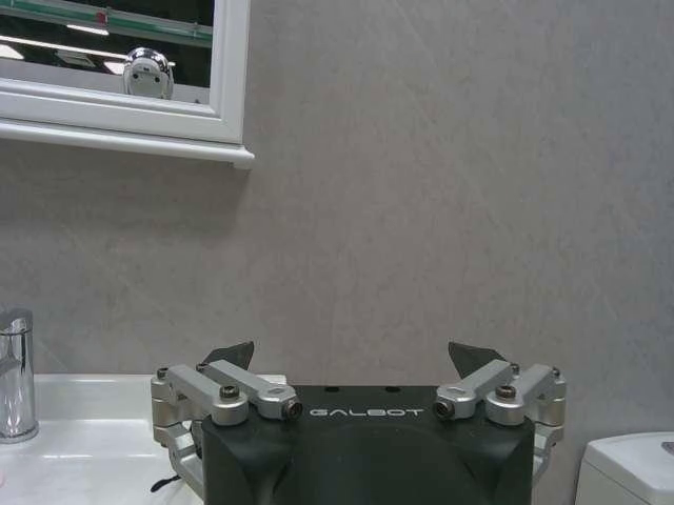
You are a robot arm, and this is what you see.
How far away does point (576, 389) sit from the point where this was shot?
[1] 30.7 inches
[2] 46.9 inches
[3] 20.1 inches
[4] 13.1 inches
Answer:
1
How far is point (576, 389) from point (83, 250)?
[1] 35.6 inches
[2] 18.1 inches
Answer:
1
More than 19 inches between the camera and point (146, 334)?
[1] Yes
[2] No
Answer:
1
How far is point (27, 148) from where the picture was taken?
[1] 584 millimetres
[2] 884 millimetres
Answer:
1
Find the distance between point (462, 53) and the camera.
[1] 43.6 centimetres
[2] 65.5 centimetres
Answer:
2
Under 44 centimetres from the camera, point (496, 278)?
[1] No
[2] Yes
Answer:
1
